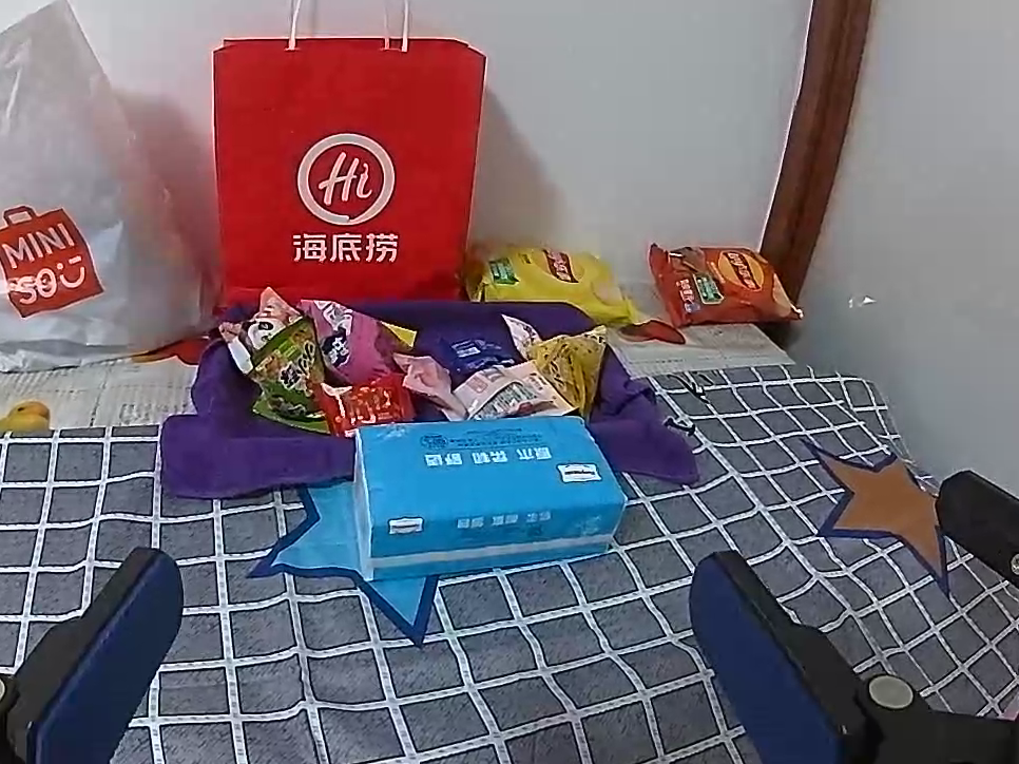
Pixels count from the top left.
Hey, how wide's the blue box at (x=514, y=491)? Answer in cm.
9.3 cm
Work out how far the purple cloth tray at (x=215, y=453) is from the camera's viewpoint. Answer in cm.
40.8 cm
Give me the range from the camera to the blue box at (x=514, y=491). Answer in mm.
369 mm
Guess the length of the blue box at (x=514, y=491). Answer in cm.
15.9 cm
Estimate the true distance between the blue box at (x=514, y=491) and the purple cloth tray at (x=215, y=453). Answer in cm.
19.4 cm
